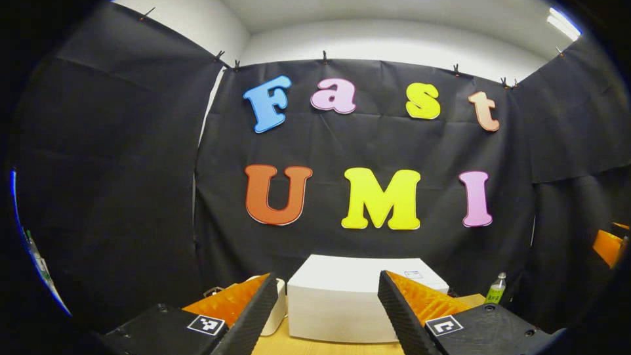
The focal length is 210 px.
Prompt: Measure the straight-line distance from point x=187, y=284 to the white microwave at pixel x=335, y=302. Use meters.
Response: ~0.823 meters.

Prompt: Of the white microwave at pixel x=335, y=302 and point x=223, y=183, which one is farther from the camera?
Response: Point x=223, y=183.

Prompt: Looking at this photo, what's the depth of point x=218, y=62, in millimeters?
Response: ~919 millimeters.

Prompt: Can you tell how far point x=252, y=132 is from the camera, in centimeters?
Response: ~95.6 centimeters.

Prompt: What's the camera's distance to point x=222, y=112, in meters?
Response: ~0.969 meters.

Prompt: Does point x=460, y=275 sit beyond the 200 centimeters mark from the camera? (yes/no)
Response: No.

